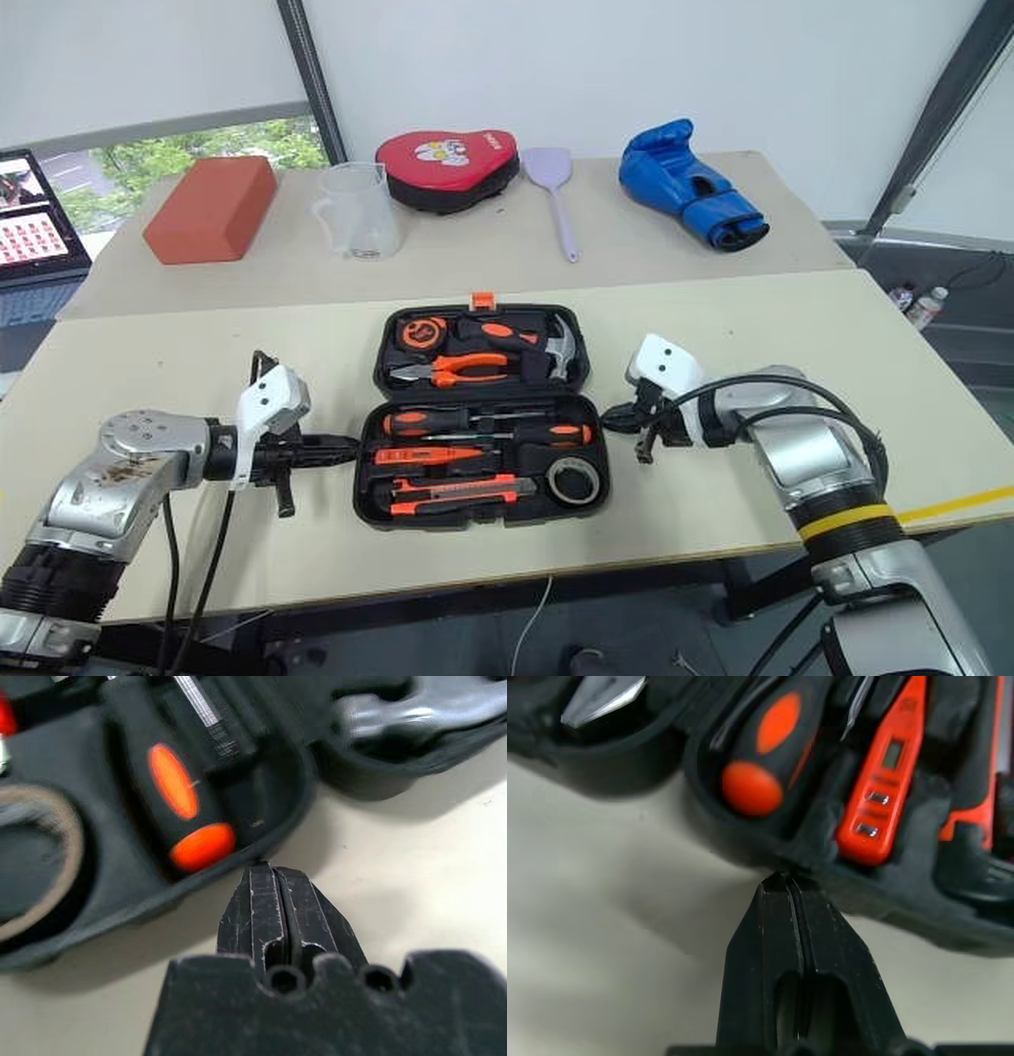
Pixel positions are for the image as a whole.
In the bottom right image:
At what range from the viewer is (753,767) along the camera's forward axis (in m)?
0.10

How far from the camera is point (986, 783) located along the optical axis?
11.0 centimetres

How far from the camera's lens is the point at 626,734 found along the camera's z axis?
11.3cm

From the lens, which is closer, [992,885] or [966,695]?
[992,885]

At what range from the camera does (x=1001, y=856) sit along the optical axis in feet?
0.37

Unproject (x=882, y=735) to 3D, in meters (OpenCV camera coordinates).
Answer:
(0.044, -0.048, 0.113)

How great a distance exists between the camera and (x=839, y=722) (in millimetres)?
125

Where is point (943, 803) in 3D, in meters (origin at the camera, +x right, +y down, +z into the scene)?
(0.061, -0.022, 0.104)

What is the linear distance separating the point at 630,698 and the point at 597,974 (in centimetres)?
9.3

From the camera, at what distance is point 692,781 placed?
0.09 meters

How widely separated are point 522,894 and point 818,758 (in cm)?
11.1

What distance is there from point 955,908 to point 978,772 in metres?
0.06

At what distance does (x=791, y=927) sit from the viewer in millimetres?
68

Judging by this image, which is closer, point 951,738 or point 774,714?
point 774,714

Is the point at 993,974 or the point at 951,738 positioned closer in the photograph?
the point at 993,974

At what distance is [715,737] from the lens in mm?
102

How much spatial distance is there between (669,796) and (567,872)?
1.68 inches
